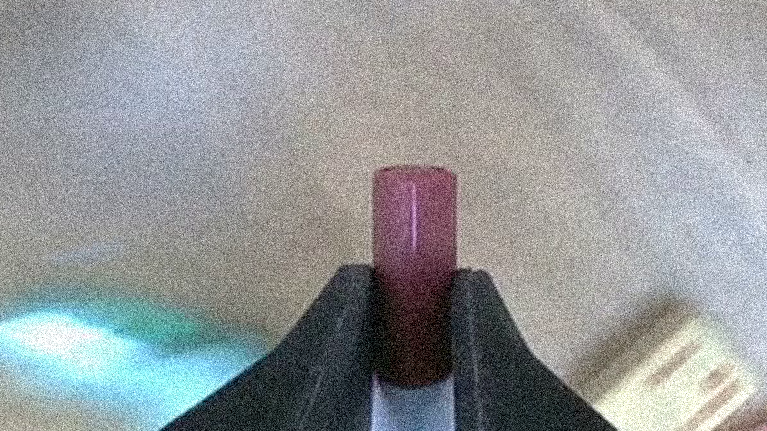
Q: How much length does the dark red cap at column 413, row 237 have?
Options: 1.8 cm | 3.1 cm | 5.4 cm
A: 3.1 cm
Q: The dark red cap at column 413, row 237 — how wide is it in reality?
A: 1.1 cm
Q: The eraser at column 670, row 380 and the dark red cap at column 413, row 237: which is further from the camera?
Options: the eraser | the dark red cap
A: the eraser
